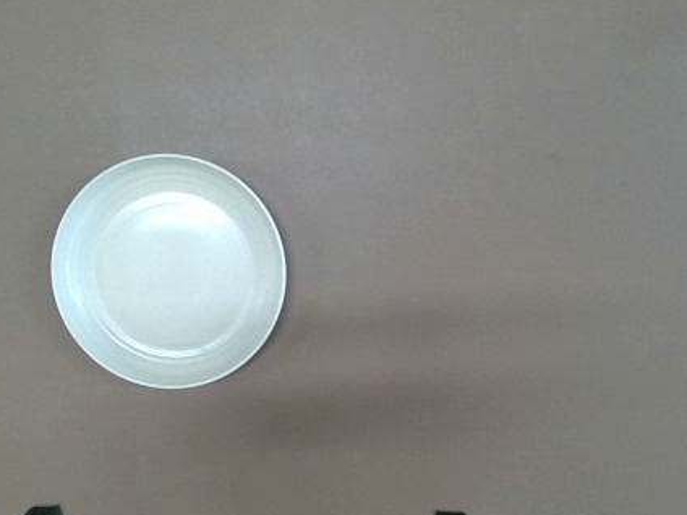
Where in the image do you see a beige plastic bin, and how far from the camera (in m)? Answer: I'd need a view that shows the beige plastic bin, and this one doesn't.
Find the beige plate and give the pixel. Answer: (167, 272)
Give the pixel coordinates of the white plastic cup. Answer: I don't see any white plastic cup in this image.
